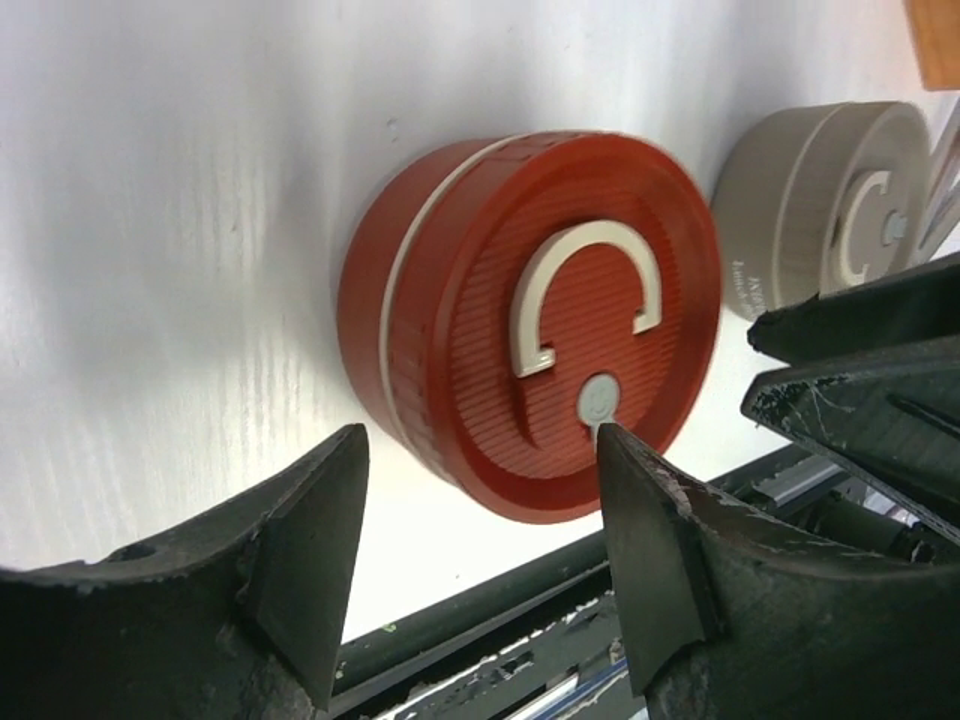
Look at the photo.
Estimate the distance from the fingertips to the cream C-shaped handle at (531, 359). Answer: 2.5 cm
